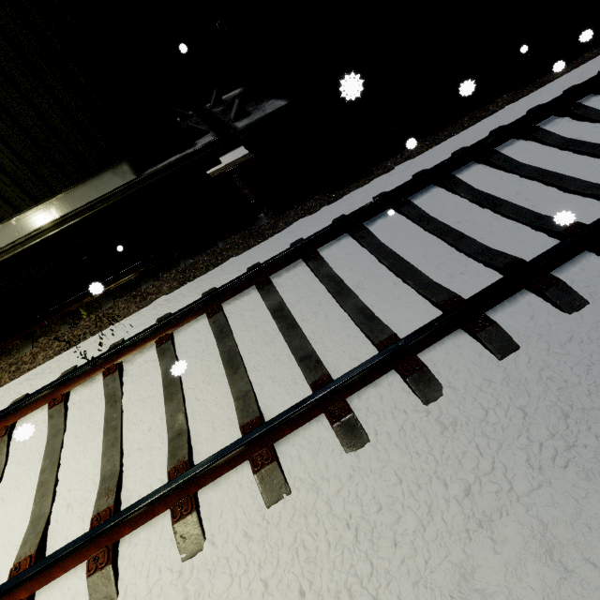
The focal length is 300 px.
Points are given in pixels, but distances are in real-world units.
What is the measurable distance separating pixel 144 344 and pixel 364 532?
3.33 m

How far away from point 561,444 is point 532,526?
1.97 feet

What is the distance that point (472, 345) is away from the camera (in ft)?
8.92

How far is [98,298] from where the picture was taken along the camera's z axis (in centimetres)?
547

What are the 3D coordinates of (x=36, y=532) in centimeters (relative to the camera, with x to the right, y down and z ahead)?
(-249, 219, 284)

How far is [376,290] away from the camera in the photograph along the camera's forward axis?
11.7 feet

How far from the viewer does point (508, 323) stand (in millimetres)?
2750

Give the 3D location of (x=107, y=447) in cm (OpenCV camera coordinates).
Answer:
(-208, 159, 324)

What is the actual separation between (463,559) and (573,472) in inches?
38.0

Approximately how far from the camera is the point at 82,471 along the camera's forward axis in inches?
125

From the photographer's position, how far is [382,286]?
140 inches

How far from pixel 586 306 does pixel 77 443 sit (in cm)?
539

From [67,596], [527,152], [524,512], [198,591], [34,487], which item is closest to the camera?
[524,512]

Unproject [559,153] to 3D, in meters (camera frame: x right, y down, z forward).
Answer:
(3.58, -2.03, 4.14)

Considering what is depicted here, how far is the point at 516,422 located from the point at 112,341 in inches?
198

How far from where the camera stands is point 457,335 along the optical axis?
2.84 metres

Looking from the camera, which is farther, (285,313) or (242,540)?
(285,313)

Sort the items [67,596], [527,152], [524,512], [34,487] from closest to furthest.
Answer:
[524,512], [67,596], [34,487], [527,152]

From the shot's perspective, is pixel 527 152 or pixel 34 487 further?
pixel 527 152

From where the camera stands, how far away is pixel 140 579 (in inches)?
92.5

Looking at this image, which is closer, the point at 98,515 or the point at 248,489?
the point at 248,489

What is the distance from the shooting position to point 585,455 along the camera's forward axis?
6.92 feet

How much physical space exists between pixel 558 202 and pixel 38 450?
268 inches
